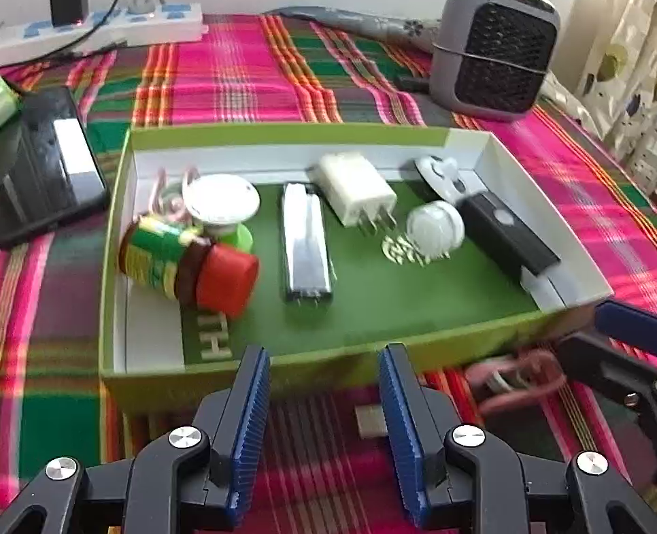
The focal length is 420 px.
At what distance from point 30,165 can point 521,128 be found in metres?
0.426

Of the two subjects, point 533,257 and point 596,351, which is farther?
point 533,257

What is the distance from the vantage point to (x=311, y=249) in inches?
7.87

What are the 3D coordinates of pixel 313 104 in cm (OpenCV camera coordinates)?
(-1.2, -12.8, 31.3)

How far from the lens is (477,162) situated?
0.288 meters

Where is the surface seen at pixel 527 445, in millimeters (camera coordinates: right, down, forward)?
(91, 82, 164)

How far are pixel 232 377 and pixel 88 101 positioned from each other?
0.266m

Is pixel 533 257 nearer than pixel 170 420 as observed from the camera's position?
No

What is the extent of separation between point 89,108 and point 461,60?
0.302 metres

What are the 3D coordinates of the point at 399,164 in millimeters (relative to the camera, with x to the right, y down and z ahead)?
(47, -67, 268)

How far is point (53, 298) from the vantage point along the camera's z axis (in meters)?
0.167

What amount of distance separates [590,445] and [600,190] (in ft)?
0.853

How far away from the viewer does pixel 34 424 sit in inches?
5.06

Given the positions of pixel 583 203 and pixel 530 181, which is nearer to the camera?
pixel 530 181

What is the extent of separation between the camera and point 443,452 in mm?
76

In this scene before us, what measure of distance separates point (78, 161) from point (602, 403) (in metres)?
0.331

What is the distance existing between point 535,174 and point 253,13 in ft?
1.344

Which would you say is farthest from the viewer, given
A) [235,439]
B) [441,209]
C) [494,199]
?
[494,199]

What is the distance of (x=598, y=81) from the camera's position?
505mm

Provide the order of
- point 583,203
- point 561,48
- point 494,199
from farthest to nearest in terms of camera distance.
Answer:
1. point 561,48
2. point 583,203
3. point 494,199

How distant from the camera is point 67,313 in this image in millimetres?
164

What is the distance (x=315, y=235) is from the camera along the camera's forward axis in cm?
20.6

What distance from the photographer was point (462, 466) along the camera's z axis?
75mm
